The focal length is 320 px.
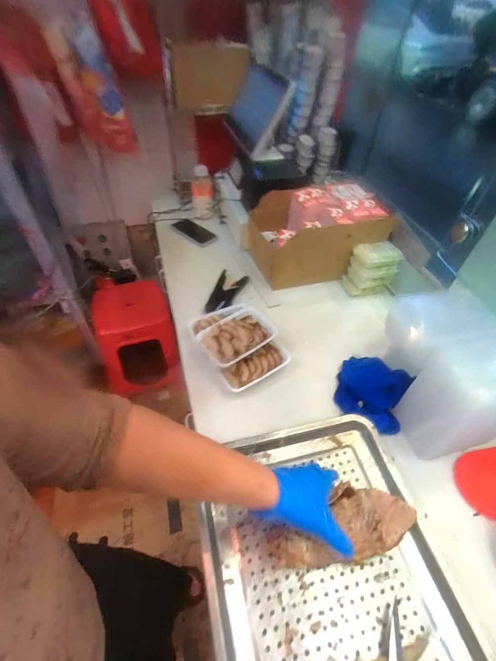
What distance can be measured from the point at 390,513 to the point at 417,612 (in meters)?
0.125

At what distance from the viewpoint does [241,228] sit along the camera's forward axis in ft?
3.294

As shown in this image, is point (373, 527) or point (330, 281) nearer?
point (373, 527)

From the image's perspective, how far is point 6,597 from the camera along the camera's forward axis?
0.189 meters

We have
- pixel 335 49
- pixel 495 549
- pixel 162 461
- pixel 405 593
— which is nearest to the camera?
pixel 162 461

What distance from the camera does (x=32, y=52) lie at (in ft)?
2.689

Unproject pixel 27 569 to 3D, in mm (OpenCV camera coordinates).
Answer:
(-141, 153, 205)

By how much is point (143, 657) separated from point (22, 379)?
105.9 cm

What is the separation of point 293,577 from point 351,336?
50.2 cm

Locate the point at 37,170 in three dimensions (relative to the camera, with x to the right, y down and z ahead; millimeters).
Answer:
(-721, -548, 1102)

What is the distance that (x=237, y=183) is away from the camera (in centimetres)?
103.3

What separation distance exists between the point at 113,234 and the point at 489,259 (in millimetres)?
1337

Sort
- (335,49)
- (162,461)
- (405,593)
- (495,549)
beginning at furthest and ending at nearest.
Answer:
1. (335,49)
2. (495,549)
3. (405,593)
4. (162,461)

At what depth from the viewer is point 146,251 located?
4.838 feet

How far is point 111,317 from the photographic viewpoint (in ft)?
4.187

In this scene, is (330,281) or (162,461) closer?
(162,461)

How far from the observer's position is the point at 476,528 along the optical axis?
0.537m

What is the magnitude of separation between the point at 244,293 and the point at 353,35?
78.9 centimetres

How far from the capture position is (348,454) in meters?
0.576

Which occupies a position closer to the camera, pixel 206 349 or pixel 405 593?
pixel 405 593

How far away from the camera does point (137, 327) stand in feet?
4.167

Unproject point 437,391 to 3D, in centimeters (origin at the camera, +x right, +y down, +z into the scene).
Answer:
(33.8, 10.9, 57.2)

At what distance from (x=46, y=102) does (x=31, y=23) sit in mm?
198
